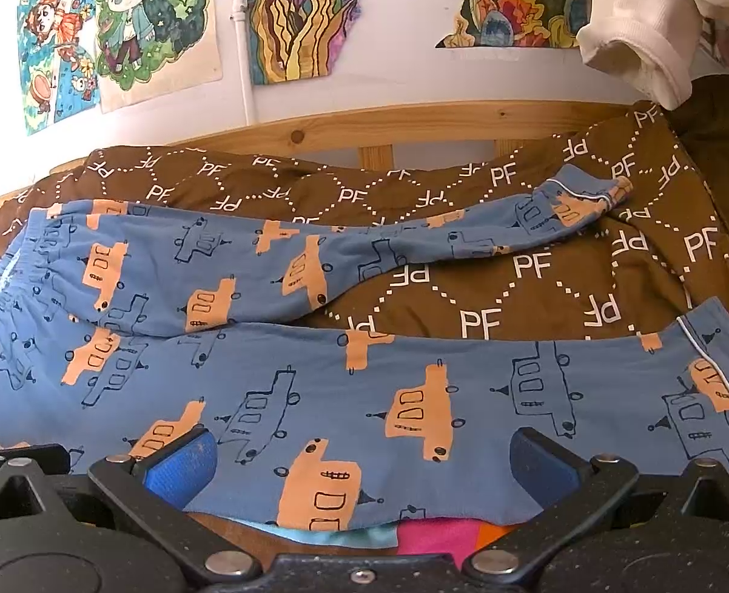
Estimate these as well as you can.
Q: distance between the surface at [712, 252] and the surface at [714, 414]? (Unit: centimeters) Close to 14.1 centimeters.
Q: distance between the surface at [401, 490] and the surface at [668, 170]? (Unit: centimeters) Close to 36.4 centimeters.
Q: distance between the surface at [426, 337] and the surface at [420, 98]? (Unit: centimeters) Close to 43.6 centimeters.
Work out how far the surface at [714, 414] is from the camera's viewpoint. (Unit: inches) Looks like 7.3 inches.
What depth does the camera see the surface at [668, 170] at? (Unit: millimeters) Depth: 339 millimeters.
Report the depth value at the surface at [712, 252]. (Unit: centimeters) 26.2 centimeters from the camera.
